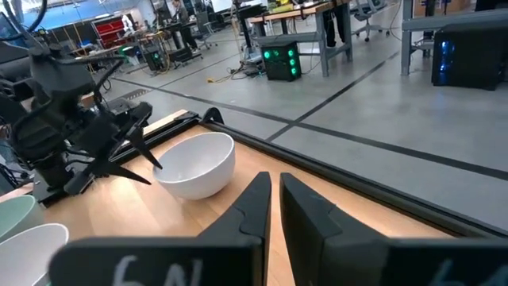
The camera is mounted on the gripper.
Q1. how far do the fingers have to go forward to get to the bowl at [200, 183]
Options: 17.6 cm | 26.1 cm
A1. 26.1 cm

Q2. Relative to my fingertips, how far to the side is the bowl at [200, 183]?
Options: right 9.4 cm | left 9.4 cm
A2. left 9.4 cm

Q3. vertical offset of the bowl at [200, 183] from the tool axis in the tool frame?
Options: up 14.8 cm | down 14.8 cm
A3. down 14.8 cm

